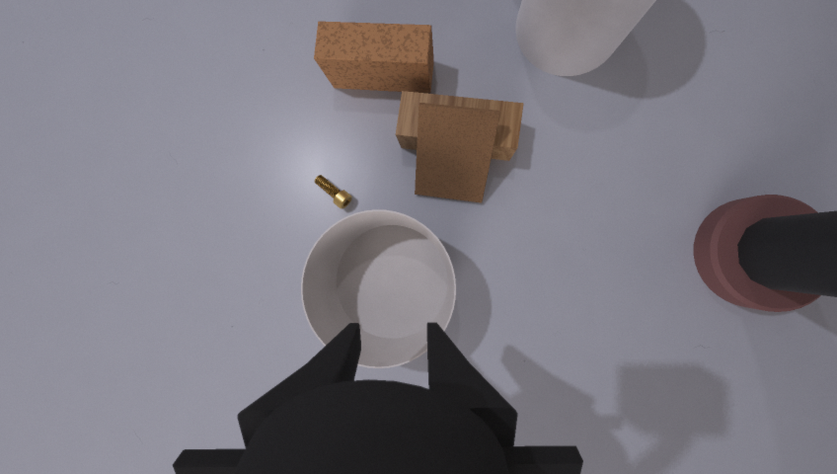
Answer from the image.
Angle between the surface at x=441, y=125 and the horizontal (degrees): 42
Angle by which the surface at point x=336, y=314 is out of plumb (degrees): 8
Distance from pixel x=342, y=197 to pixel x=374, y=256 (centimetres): 6
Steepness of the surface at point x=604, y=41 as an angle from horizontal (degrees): 90
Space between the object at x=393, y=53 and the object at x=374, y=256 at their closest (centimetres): 12
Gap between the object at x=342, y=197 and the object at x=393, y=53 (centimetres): 8
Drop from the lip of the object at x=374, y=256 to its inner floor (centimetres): 6
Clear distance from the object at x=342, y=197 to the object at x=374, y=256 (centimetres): 3
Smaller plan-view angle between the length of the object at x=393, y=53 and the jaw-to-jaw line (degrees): 6
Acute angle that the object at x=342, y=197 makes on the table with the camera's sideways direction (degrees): 40
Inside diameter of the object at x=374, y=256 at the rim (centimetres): 11
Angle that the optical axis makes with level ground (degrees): 84
